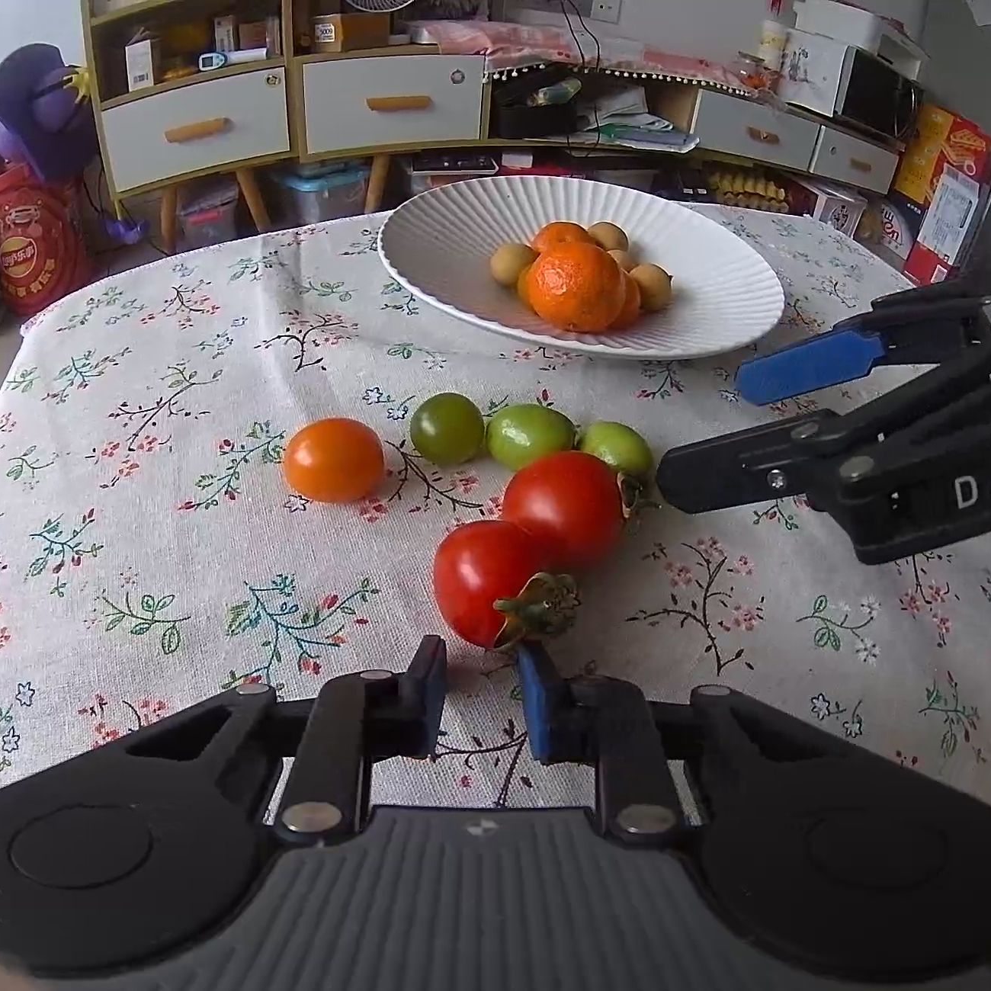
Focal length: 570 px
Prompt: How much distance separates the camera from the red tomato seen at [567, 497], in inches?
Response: 6.7in, roughly.

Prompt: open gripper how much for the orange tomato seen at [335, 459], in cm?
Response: I'd put it at 3.6cm.

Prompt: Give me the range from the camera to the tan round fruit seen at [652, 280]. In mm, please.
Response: I'd say 260mm.

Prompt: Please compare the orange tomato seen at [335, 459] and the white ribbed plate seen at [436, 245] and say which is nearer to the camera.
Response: The orange tomato is closest.

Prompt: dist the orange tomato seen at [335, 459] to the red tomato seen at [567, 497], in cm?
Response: approx 7.9cm

